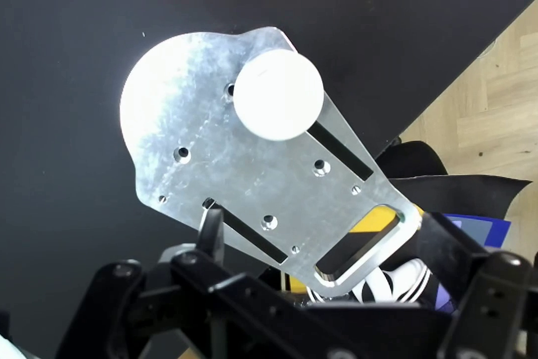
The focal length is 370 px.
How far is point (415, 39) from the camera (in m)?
0.30
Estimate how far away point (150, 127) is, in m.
0.31
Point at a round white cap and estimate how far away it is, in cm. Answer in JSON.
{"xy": [278, 89], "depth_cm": 20.3}
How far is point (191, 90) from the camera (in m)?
0.30
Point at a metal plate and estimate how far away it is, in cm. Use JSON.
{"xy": [247, 171], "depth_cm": 32.1}
